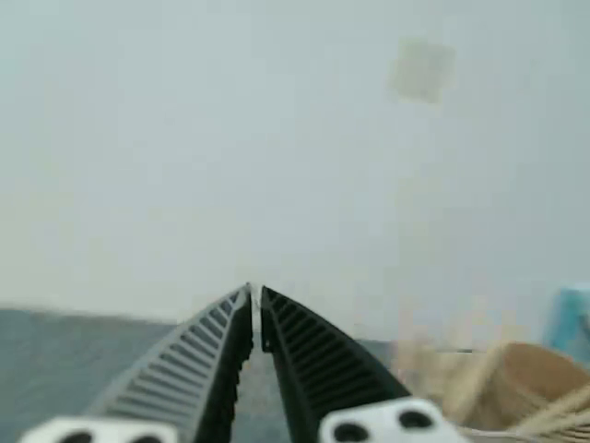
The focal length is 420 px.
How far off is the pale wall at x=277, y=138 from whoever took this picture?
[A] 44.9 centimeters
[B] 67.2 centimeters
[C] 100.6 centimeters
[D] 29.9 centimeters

A

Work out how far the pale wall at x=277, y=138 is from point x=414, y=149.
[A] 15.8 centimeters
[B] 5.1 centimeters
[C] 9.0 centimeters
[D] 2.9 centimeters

A

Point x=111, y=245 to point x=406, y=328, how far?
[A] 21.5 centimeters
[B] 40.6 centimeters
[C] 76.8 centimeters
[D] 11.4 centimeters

B

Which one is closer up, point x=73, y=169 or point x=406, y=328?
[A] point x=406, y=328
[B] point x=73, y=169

B

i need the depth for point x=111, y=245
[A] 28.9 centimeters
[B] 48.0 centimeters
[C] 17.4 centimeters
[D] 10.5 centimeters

B

